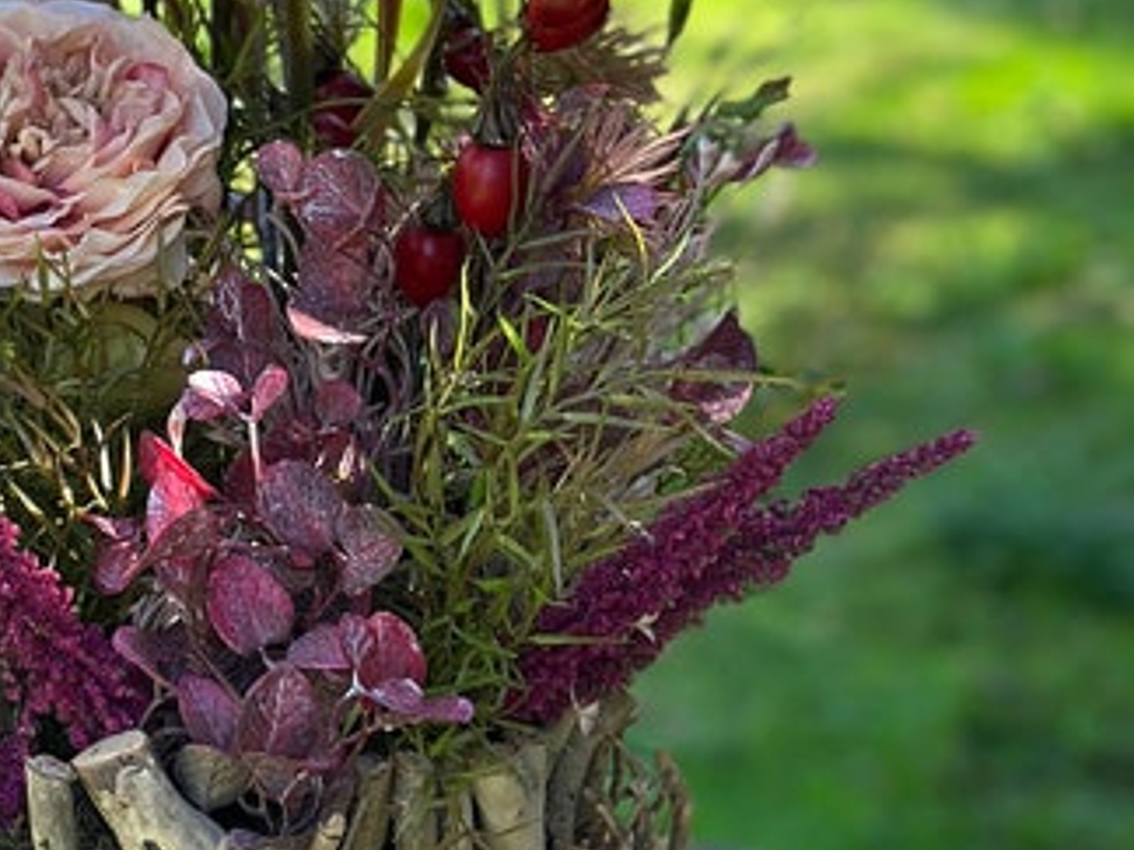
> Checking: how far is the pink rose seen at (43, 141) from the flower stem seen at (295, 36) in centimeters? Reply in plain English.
About 7.1 centimetres, straight-line.
